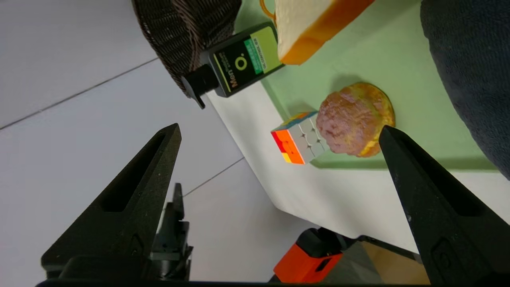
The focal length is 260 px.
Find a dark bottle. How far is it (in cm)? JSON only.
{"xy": [238, 61], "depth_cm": 31.9}
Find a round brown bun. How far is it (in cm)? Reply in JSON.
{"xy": [355, 114], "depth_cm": 23.7}
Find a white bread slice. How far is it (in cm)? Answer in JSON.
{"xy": [310, 19], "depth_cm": 15.9}
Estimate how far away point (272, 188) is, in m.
0.765
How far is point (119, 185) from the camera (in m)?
0.081
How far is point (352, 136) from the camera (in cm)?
24.1
